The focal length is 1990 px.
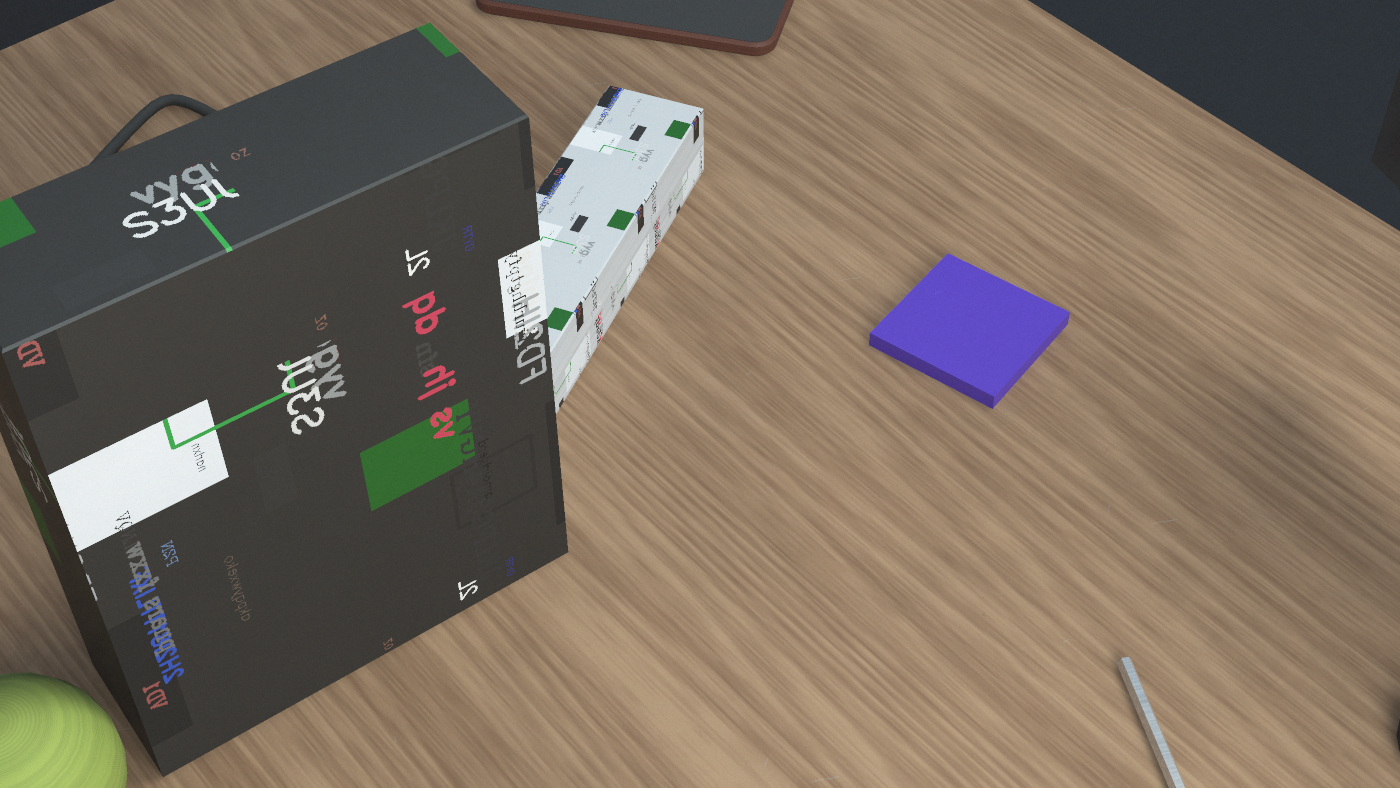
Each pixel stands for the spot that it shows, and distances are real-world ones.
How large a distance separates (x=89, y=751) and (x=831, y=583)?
272 mm

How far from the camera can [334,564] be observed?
677mm

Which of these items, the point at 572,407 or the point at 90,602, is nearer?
the point at 90,602

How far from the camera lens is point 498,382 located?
67.1cm

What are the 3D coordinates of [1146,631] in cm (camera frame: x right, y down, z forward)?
(16.4, 8.7, 73.1)

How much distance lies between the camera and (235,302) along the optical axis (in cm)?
57.6

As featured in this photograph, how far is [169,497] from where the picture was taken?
0.61 metres

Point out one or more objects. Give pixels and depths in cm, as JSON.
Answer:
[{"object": "tile", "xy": [969, 330], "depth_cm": 82.7}]

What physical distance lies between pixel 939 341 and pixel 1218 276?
13.3 centimetres

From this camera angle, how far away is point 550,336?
2.576 ft

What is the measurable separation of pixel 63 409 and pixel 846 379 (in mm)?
352

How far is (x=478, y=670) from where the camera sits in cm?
72.2

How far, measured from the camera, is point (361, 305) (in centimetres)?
60.8

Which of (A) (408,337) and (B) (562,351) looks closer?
(A) (408,337)

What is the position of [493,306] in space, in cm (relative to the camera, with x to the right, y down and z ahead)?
(-6.7, -2.8, 64.5)

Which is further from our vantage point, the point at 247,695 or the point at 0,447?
the point at 0,447

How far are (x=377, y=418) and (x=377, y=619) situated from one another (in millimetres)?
99

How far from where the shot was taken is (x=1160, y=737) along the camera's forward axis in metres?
0.69
